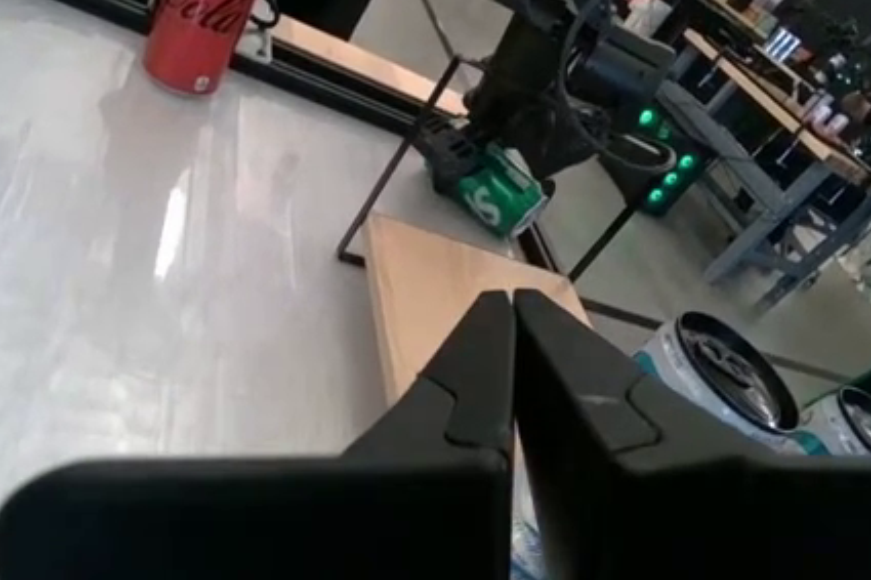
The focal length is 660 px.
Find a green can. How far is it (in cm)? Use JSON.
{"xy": [499, 193], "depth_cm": 62.5}
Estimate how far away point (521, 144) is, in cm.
59.2
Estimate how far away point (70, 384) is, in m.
0.32
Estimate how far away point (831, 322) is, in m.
3.80
